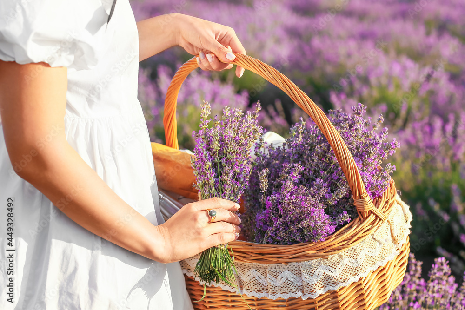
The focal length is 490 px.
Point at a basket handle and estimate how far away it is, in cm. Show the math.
Pixel: (301, 101)
Edges: (178, 69), (384, 216)
Apparent size = √((384 - 178)² + (216 - 69)²) = 253 px
Actual size ≈ 45.0 cm
Depth = focal length × actual size / apparent size = 490 × 45.0 / 253 = 87.2 cm
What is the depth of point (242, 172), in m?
0.867
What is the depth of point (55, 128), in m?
0.662
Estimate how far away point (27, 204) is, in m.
0.766
